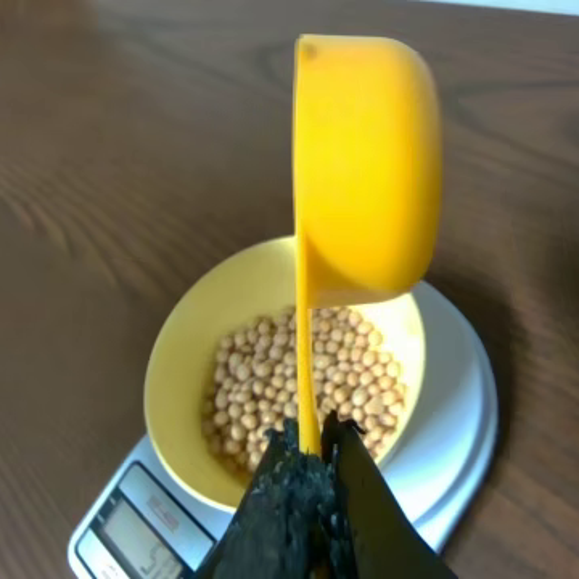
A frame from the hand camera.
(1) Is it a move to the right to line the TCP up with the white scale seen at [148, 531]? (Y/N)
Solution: N
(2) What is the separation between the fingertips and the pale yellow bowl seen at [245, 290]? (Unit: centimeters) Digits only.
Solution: 16.1
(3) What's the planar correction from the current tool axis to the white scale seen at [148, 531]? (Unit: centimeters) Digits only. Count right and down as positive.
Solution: (-7.4, 14.3)
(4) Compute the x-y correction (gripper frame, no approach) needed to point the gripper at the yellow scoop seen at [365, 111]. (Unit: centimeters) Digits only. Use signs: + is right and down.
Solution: (1.3, -6.0)
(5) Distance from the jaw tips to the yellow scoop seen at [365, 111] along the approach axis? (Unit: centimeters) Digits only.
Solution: 3.5
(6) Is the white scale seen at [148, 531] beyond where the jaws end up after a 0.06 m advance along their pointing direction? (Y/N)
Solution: Y
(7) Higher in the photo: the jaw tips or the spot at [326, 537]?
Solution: the jaw tips
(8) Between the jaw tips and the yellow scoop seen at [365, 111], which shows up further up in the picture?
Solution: the yellow scoop seen at [365, 111]
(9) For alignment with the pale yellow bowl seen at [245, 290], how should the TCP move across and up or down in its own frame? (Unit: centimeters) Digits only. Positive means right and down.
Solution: (-2.7, 3.4)
